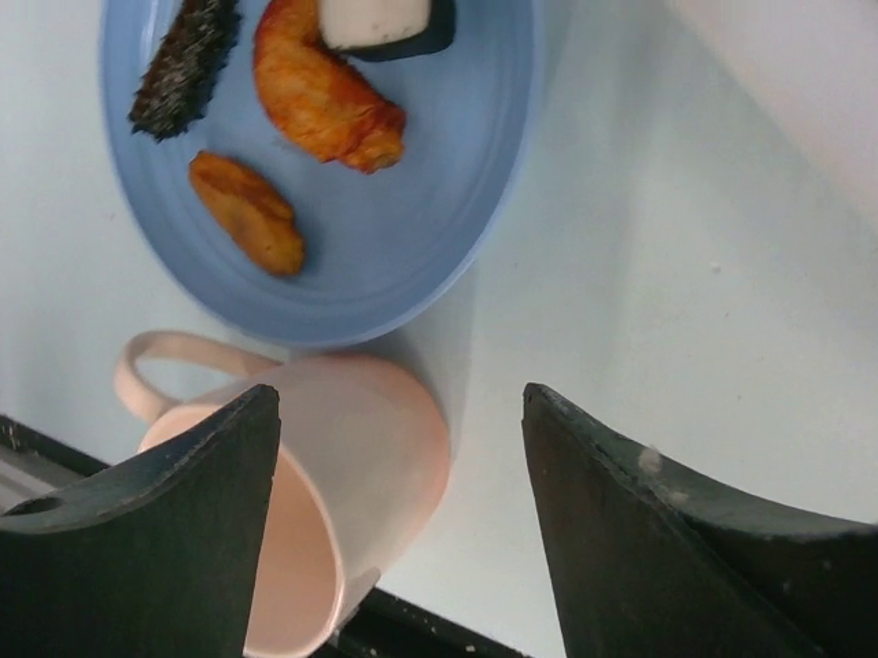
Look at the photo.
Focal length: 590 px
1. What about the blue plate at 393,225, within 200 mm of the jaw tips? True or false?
true
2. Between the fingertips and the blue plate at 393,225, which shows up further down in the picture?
the fingertips
